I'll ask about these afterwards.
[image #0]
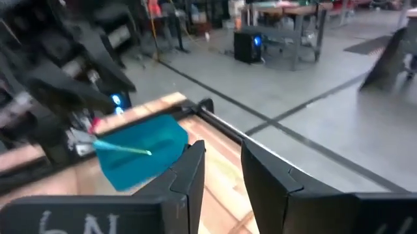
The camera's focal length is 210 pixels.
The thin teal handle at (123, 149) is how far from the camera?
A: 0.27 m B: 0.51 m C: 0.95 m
B: 0.51 m
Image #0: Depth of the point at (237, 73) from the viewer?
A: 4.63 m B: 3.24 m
B: 3.24 m
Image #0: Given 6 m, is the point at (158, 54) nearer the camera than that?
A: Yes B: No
A: Yes
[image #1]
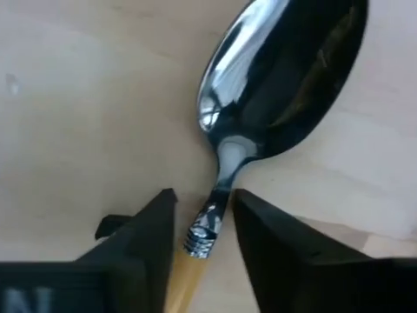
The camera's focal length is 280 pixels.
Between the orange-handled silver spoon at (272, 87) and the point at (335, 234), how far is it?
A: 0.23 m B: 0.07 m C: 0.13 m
B: 0.07 m
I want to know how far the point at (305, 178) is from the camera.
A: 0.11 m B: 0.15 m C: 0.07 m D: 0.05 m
A: 0.11 m
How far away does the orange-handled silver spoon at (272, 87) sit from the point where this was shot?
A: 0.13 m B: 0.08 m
B: 0.08 m
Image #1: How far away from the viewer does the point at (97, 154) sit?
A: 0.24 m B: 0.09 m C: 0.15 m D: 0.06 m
B: 0.09 m
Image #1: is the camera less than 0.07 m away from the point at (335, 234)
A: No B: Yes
A: No
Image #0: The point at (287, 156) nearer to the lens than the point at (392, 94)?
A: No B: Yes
B: Yes
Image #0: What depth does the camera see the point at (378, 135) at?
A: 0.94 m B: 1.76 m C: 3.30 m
B: 1.76 m
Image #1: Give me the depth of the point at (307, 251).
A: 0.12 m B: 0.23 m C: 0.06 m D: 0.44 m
C: 0.06 m
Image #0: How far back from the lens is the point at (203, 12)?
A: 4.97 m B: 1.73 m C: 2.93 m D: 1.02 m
A: 4.97 m
